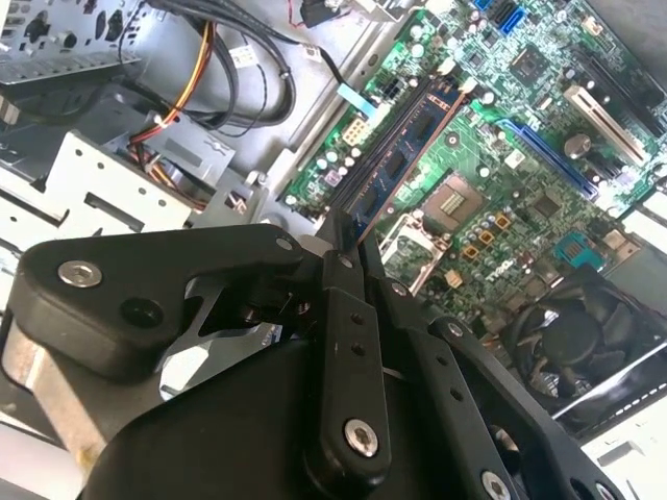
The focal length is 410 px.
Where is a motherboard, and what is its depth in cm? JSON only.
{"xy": [496, 193], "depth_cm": 34.5}
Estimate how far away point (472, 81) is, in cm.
28.5
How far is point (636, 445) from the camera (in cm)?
31.4
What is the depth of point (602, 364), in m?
0.27
